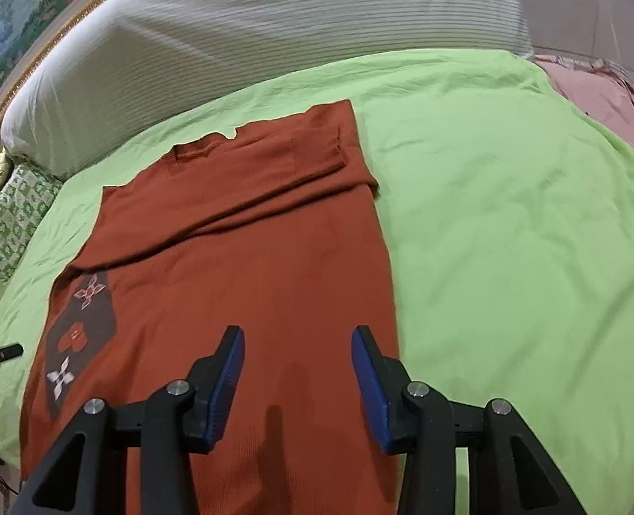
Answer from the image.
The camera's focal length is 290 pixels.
**Would the spot at (x=222, y=466) be more than 240 millimetres from the camera in this shot? (Y/N)**
N

**From where this photo was taken, how far away is the spot at (x=508, y=410)?**
around 64 millimetres

**Which of the spot at (x=363, y=290) or the spot at (x=434, y=186) is the shorter distance from the camera?**
the spot at (x=363, y=290)

**Say the depth of the spot at (x=126, y=94).**
around 446 millimetres

**Based on this photo, what's the distance between the spot at (x=126, y=94) and the spot at (x=434, y=186)?**
around 603 millimetres

**The spot at (x=508, y=410) from the spot at (x=457, y=167), distance?**
around 233 millimetres

**Find the distance between the spot at (x=388, y=180) and the camera.**
around 258 millimetres

**Give me the range from the camera to the spot at (x=457, y=167).**
around 244 millimetres

